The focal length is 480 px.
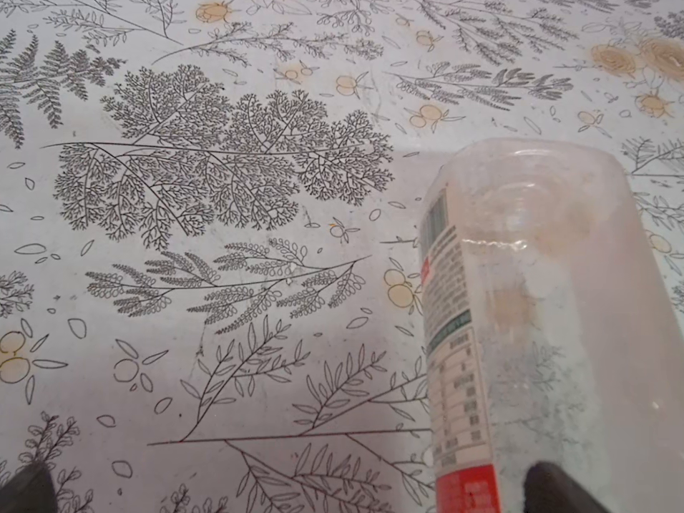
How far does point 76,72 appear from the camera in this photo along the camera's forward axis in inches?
9.11

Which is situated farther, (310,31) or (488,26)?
(488,26)

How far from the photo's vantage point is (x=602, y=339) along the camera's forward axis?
8.01 inches

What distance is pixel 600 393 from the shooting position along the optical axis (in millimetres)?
192

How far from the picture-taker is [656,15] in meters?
0.34

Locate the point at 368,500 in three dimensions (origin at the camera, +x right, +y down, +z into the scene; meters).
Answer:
(0.007, 0.071, 0.161)

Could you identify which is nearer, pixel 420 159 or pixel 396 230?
pixel 396 230

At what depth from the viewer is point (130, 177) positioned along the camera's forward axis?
205 mm

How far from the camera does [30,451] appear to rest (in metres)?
0.15

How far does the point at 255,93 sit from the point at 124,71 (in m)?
0.07

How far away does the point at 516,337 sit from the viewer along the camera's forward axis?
197mm

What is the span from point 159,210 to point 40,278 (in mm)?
51

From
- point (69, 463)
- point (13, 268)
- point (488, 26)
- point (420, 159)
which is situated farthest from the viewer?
point (488, 26)

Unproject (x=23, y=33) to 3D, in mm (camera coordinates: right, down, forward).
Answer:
(-175, -115, 240)

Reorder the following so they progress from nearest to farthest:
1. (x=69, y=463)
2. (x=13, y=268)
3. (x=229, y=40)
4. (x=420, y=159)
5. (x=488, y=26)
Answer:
1. (x=69, y=463)
2. (x=13, y=268)
3. (x=420, y=159)
4. (x=229, y=40)
5. (x=488, y=26)

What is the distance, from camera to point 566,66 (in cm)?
29.3

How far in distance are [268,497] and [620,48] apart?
1.047 ft

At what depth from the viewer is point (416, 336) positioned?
0.19 meters

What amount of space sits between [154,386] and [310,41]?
198 mm

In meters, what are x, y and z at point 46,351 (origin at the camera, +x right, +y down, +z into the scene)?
(-0.105, 0.031, 0.165)

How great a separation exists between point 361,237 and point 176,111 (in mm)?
110

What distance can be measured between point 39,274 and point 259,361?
91mm

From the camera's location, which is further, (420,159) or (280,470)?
(420,159)
